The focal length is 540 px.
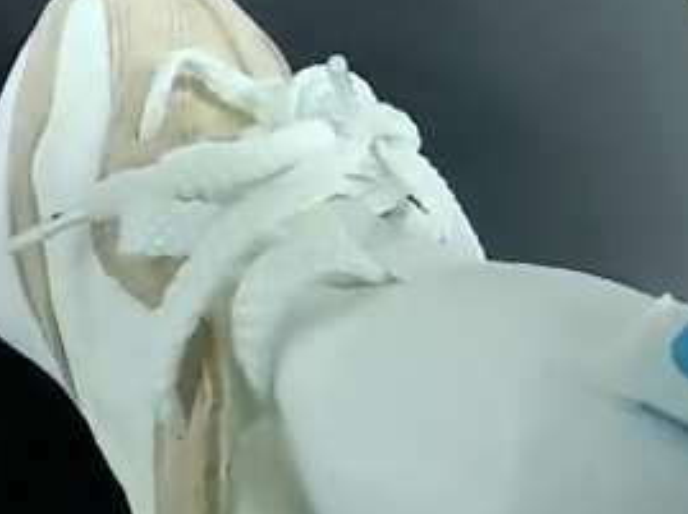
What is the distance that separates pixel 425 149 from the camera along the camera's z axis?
27.0 cm

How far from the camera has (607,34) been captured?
0.394 metres

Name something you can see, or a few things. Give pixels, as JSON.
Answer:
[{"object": "tongue", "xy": [528, 459]}]

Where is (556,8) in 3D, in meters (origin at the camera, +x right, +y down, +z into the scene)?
(0.173, -0.188, 0.362)

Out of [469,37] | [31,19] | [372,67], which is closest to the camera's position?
[31,19]

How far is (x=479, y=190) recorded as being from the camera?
0.282 m

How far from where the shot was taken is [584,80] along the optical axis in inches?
14.03

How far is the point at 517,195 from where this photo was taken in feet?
0.973

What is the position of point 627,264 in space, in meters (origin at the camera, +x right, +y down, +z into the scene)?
(0.202, -0.002, 0.343)

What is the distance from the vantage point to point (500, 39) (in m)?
0.318

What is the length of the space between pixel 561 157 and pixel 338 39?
0.159 metres

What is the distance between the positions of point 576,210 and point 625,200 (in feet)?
0.219

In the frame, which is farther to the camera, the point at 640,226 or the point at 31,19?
the point at 640,226

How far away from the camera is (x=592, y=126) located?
0.349m

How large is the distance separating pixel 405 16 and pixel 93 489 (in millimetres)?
281

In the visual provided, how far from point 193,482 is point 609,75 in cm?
42.7

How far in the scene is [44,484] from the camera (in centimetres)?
16.7

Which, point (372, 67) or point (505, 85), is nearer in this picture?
point (372, 67)
